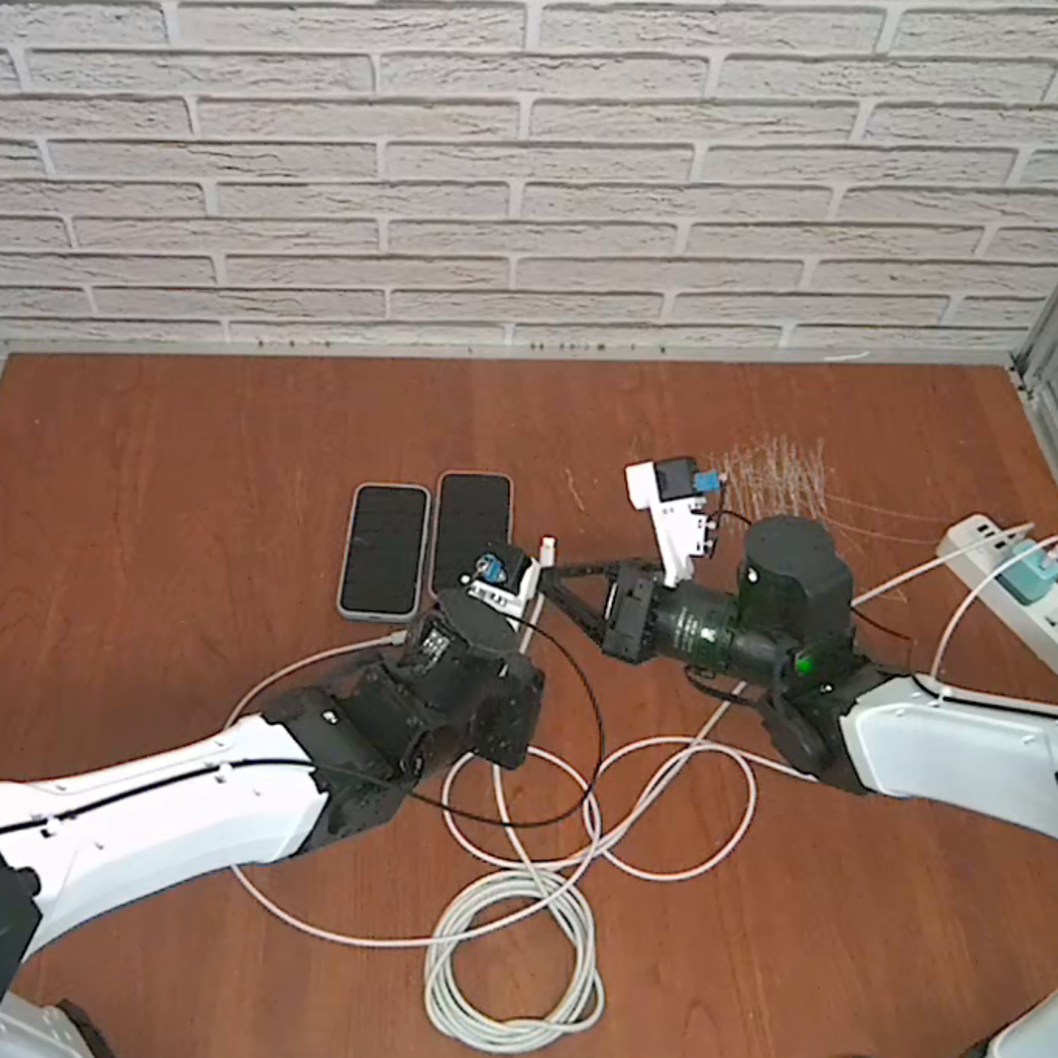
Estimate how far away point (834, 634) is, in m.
0.71
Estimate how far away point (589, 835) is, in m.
0.89
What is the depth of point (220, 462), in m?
1.14
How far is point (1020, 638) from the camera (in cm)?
100.5
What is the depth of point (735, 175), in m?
1.09
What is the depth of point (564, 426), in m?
1.18
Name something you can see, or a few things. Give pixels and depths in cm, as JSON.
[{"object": "teal charger plug", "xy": [1029, 578], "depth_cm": 97.5}]
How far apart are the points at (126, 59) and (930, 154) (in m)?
0.76
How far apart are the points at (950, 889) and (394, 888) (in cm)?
43.3
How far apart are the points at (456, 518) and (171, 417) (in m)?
0.33
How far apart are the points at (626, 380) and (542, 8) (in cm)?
40.7
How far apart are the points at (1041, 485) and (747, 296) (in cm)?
35.2
